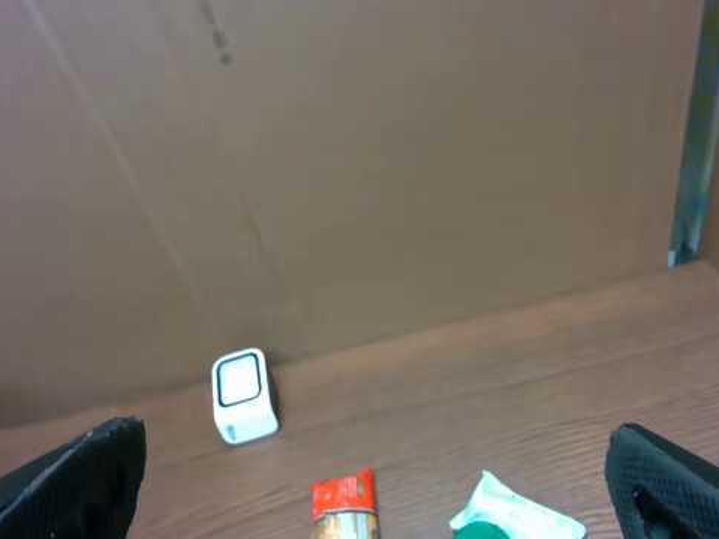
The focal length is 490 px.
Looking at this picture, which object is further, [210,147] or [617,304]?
[617,304]

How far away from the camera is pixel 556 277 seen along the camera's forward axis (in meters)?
0.84

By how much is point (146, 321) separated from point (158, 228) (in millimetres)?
192

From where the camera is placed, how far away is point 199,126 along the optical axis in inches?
26.31

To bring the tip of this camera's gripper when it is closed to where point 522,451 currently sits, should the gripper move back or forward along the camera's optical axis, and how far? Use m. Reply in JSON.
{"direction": "forward", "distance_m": 0.544}

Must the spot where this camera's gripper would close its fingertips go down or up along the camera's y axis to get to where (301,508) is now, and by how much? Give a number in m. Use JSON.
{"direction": "down", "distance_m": 0.289}

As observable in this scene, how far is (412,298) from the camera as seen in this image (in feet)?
2.79

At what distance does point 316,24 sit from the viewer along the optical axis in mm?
602

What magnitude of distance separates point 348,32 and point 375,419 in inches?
21.63

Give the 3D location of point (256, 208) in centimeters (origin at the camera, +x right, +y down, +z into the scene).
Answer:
(-15.5, -9.2, 74.3)

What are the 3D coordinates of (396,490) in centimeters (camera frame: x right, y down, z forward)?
(4.9, 29.4, 64.5)

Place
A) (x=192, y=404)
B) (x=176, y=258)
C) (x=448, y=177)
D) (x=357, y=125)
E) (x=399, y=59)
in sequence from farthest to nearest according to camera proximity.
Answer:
(x=192, y=404)
(x=176, y=258)
(x=448, y=177)
(x=357, y=125)
(x=399, y=59)

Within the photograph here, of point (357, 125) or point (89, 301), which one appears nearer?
point (357, 125)

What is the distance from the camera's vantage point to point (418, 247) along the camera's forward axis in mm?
796

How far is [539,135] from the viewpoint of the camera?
69.8 centimetres

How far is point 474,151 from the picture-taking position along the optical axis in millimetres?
708

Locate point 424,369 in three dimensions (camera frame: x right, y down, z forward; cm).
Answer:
(10.9, 16.5, 80.2)

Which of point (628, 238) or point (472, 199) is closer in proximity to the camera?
point (472, 199)

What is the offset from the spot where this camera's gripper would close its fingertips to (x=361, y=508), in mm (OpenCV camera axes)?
(0, 263, 509)

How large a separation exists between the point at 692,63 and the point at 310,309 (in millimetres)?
683

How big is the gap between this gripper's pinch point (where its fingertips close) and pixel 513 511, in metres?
0.54

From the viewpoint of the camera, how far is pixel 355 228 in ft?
2.53

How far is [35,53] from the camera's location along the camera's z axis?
61.1cm

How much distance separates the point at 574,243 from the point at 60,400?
1.00m

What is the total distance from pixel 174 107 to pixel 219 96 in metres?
0.06

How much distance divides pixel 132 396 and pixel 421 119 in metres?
0.74

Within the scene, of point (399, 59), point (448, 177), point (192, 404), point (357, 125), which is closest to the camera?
point (399, 59)
